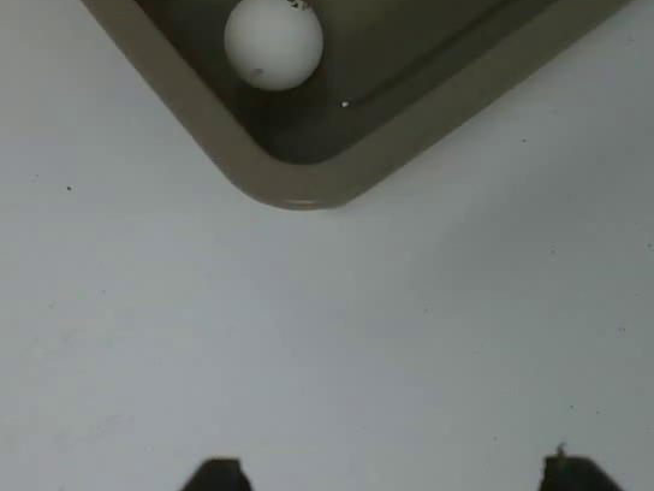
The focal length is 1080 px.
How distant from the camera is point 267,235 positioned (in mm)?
433

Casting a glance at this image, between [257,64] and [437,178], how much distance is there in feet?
0.28

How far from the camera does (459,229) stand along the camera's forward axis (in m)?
0.43

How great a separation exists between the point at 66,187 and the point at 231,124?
12.4cm

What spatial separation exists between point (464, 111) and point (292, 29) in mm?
102

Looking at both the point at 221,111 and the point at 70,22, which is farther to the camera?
the point at 70,22

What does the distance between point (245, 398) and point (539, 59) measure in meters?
0.16

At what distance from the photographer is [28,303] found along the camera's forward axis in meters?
0.43

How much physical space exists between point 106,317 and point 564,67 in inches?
8.41

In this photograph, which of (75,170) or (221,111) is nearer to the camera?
(221,111)

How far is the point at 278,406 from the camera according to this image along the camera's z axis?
405 mm

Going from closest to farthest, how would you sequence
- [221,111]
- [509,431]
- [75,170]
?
[221,111]
[509,431]
[75,170]

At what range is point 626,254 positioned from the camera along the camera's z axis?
1.381 ft

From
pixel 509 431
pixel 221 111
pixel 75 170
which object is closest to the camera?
pixel 221 111

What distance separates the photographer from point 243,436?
402 millimetres

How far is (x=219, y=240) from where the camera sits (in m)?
0.43

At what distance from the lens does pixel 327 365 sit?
0.41 m

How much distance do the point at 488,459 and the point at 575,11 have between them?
16.1 centimetres

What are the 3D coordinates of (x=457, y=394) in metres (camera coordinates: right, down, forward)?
(0.049, 0.056, 0.403)

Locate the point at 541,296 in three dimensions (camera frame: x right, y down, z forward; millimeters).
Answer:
(83, 20, 416)

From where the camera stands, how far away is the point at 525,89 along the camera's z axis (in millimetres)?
451

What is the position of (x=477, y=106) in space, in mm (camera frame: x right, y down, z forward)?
(49, -46, 354)

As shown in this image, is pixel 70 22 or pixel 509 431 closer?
pixel 509 431
